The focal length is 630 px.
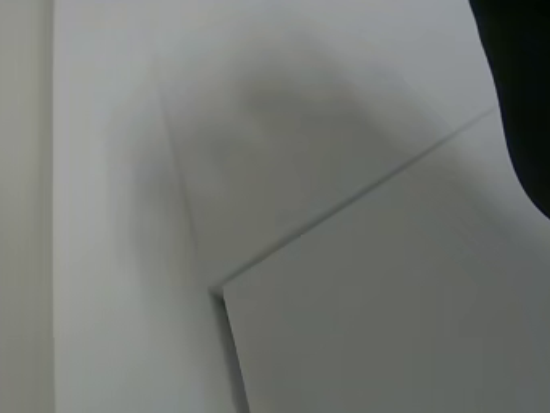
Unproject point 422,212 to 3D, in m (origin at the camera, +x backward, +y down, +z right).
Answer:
(-0.391, 0.003, 0.087)

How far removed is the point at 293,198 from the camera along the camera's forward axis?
459 millimetres

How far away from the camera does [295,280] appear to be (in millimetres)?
422

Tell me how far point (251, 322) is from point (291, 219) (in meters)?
0.077

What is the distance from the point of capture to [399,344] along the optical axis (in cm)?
36.6

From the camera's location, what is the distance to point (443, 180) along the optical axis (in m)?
0.392

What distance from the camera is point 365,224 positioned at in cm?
40.9

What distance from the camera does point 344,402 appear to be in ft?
1.215

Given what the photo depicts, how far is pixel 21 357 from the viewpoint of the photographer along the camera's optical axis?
568 millimetres

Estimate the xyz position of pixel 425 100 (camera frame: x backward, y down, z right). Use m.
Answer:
(-0.426, -0.071, 0.098)

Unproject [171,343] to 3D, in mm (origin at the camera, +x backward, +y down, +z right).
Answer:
(-475, 102, -78)

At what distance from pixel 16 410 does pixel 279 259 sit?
11.42 inches

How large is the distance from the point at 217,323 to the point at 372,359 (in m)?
0.129

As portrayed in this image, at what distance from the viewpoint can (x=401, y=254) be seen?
38.8 centimetres

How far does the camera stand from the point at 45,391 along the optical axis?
0.572 metres

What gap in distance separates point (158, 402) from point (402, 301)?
19.9 centimetres
